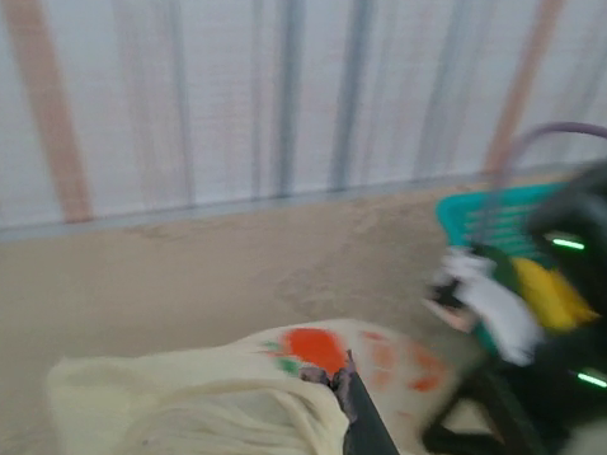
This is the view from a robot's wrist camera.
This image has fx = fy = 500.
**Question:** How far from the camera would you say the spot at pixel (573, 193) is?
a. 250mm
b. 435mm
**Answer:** a

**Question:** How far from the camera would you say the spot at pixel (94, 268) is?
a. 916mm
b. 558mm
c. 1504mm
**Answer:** b

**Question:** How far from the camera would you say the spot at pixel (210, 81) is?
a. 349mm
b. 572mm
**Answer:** b

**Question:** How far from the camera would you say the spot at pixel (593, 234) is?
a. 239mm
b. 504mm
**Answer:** a

